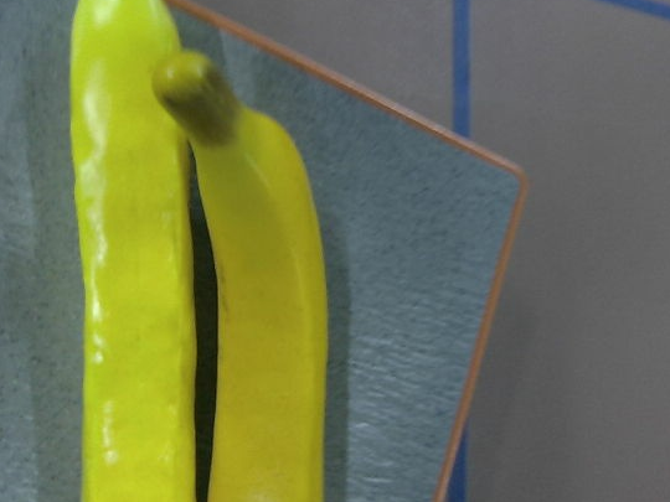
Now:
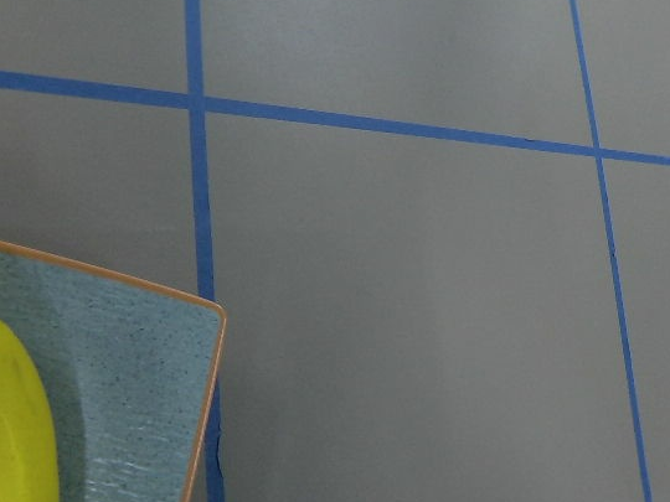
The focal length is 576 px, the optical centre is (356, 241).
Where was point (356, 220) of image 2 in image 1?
[623, 118]
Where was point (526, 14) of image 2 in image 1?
out of view
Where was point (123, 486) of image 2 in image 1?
[392, 372]
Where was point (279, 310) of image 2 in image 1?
[535, 210]
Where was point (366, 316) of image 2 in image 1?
[627, 234]
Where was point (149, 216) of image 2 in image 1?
[407, 78]
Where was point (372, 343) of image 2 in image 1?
[631, 267]
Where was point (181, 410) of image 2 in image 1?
[464, 293]
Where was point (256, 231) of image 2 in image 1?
[516, 113]
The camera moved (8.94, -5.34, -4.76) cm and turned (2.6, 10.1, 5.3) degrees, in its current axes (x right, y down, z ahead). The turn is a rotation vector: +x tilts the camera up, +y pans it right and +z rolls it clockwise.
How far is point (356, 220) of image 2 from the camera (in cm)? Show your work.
Same point in image 1: (623, 118)
Lens distortion: small
With the camera's turn undone = (623, 118) rotated by (-2.6, -10.1, -5.3) degrees = (496, 134)
Parallax in x = 496 − 356 = 140 px
Pixels from centre = 496 − 356 = 140 px
Depth = (focal length × move right − pixels from centre × move ahead) / parallax = (576 × 8.94 − 140 × (-4.76)) / 140 = (5149.44 − (-666.4)) / 140 = 5815.84 / 140 = 41.5 cm
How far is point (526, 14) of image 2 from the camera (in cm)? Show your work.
Same point in image 1: out of view, so can't triangulate
Depth by eye ≈ 55.3 cm
